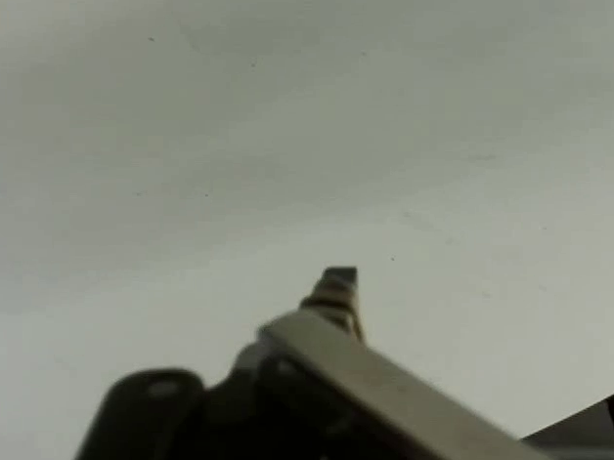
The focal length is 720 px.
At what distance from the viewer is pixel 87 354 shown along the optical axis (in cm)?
37.9

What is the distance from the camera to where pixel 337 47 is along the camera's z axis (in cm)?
27.5

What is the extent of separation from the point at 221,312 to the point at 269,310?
0.075 ft

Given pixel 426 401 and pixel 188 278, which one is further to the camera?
pixel 188 278

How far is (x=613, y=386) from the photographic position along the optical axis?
41.2 centimetres

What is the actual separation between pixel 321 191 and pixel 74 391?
0.18 m

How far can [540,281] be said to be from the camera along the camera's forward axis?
0.36 metres

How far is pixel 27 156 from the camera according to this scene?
306 millimetres

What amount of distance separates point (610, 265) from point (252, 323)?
0.18 meters

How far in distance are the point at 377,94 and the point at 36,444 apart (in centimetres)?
27.8

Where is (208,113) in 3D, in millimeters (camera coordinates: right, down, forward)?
(-38, -47, 294)

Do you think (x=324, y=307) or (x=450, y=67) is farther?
(x=450, y=67)

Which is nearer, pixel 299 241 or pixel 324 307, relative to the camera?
pixel 324 307

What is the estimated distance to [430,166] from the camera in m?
0.31

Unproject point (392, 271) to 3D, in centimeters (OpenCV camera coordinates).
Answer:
(4.2, 2.0, 34.9)

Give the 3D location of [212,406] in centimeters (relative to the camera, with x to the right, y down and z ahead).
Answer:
(-1.4, 2.7, 11.4)

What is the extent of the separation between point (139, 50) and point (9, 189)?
8.7cm

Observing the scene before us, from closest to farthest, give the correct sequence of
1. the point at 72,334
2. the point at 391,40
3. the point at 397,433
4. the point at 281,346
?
the point at 397,433 < the point at 281,346 < the point at 391,40 < the point at 72,334

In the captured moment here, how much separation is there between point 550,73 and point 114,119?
0.577ft

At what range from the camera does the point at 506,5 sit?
263 millimetres

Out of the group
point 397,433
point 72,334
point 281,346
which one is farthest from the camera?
point 72,334

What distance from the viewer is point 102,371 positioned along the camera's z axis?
388mm

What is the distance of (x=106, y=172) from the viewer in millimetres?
311
